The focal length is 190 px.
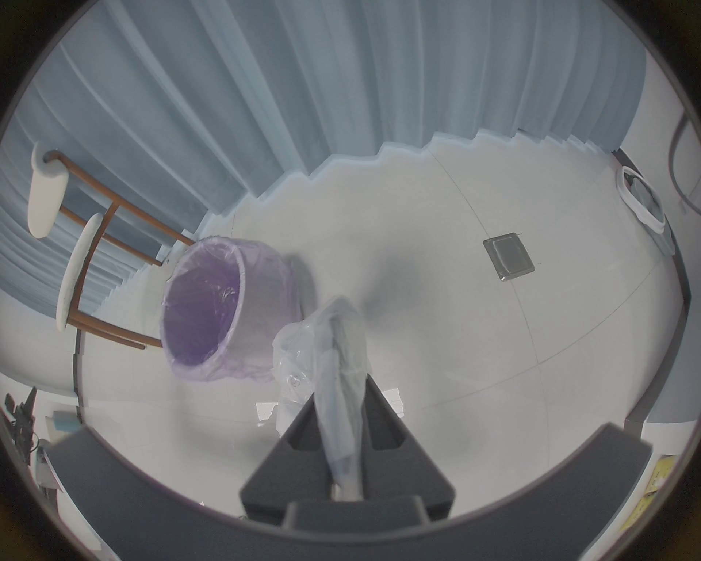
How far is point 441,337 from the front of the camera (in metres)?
0.373

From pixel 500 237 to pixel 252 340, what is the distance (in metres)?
0.595

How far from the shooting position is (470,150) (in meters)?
0.529

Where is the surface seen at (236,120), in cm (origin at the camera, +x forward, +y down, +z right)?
(39.9, -47.5, -33.7)

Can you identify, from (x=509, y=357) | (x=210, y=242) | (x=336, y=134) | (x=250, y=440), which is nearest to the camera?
(x=210, y=242)

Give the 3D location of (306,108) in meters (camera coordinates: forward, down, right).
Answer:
(0.439, -0.521, -0.130)

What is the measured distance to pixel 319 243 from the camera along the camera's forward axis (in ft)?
1.725

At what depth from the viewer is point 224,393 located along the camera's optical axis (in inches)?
17.01

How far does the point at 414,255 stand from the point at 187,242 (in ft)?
2.789

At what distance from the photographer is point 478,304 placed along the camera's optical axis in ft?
1.232

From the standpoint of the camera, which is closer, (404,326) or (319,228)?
(404,326)

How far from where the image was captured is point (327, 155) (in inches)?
24.43

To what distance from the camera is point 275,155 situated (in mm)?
576

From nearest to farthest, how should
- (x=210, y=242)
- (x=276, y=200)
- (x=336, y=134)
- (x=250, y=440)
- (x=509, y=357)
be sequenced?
(x=210, y=242) < (x=509, y=357) < (x=250, y=440) < (x=336, y=134) < (x=276, y=200)

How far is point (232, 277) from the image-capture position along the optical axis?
0.331 meters

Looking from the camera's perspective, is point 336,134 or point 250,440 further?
point 336,134

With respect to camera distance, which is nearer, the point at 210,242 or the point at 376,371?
the point at 210,242

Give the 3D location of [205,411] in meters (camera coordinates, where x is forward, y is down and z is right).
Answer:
(0.425, 0.407, -0.452)

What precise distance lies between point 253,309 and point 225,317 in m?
0.176

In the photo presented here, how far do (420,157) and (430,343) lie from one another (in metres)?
0.591

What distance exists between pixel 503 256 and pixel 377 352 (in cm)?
39.1

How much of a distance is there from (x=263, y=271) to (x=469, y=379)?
1.479 ft

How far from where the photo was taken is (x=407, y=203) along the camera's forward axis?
507 mm
